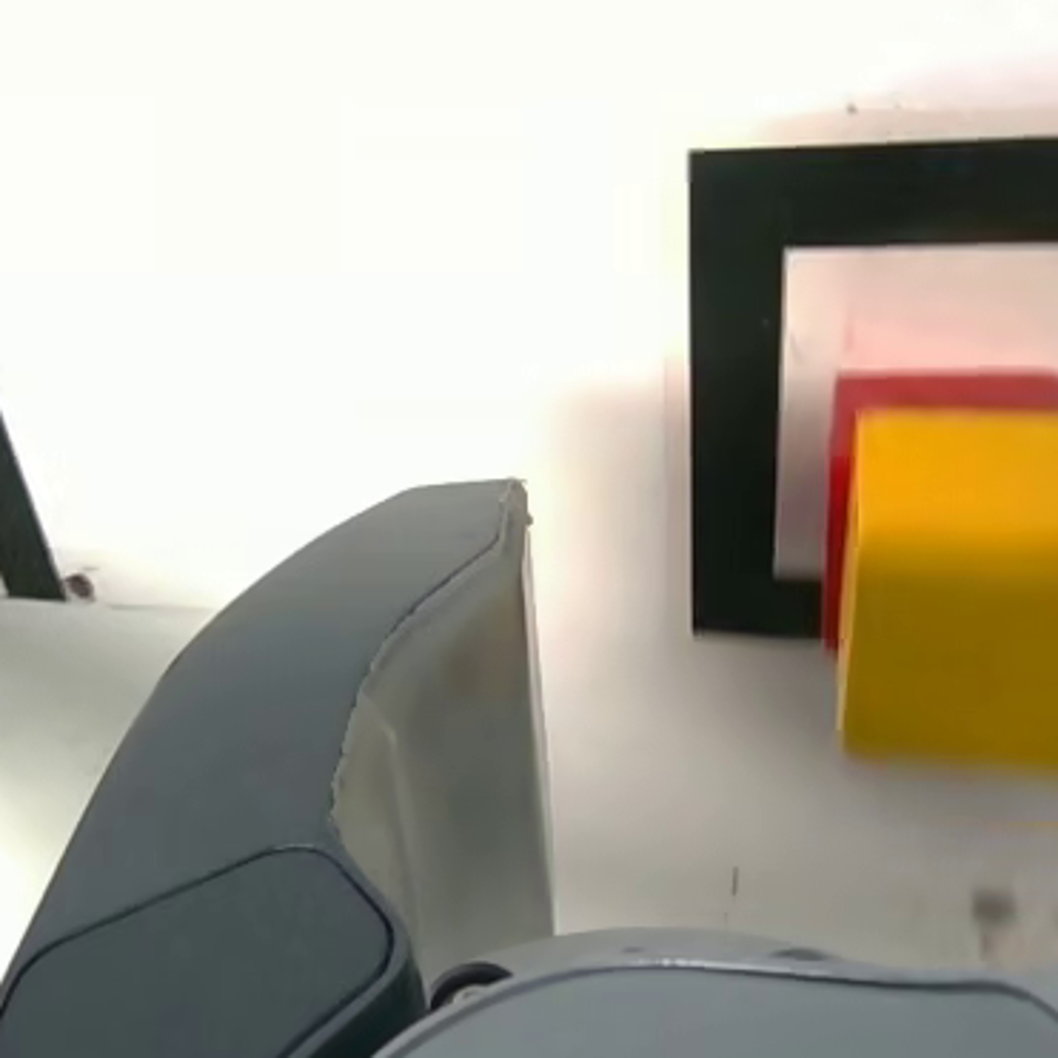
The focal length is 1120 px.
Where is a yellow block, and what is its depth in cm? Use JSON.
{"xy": [1013, 548], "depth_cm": 14.6}
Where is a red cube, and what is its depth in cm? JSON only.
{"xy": [1008, 386], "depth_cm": 20.4}
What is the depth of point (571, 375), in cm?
23.1
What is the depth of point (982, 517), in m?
0.149
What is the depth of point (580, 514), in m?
0.248
